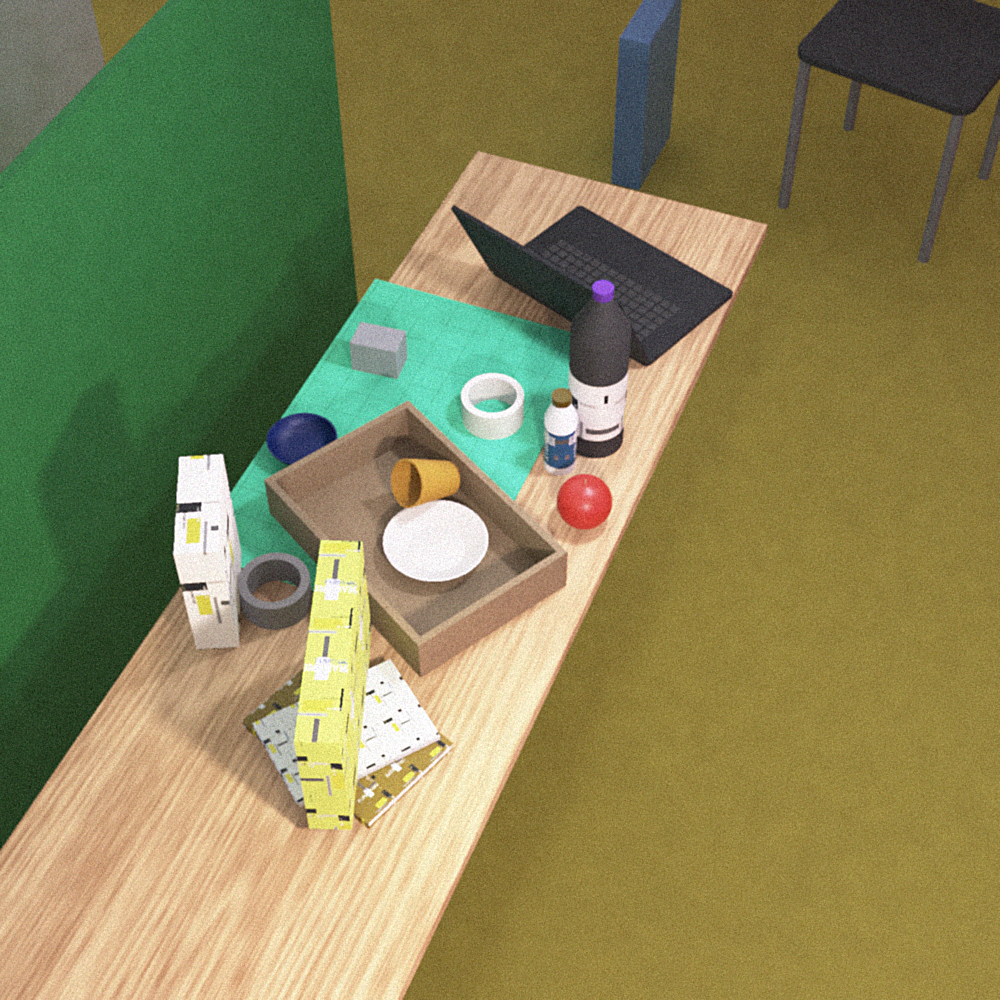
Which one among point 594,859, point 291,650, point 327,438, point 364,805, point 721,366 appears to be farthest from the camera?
point 721,366

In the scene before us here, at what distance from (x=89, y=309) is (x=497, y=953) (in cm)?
129.4

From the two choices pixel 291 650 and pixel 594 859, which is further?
pixel 594 859

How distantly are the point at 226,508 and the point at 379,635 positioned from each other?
0.278 metres

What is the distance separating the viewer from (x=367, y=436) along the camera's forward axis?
251.0 centimetres

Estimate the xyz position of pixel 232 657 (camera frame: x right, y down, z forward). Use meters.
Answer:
(-0.372, 0.219, 2.320)

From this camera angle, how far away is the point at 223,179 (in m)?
2.782

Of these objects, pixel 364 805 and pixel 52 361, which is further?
pixel 52 361

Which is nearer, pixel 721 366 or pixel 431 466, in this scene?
pixel 431 466

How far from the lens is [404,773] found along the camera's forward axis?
2180 mm

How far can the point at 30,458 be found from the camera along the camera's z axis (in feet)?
8.098

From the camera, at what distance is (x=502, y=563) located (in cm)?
242.1

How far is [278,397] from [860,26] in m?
1.704

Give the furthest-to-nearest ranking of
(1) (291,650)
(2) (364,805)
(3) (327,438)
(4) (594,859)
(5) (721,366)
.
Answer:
(5) (721,366)
(4) (594,859)
(3) (327,438)
(1) (291,650)
(2) (364,805)

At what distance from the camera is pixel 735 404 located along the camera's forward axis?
375.5cm

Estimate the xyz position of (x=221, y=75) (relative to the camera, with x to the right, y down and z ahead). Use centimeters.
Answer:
(-44.6, -68.0, 267.3)

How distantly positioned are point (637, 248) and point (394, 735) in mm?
1060

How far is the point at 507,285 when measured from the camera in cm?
282.1

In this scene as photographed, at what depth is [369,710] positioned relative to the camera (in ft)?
7.323

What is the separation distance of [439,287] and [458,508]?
0.516 metres

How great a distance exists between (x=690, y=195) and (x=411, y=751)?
2.396 meters

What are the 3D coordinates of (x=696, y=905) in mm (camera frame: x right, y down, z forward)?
(347, 717, 2950)

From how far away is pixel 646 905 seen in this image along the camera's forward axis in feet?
9.681
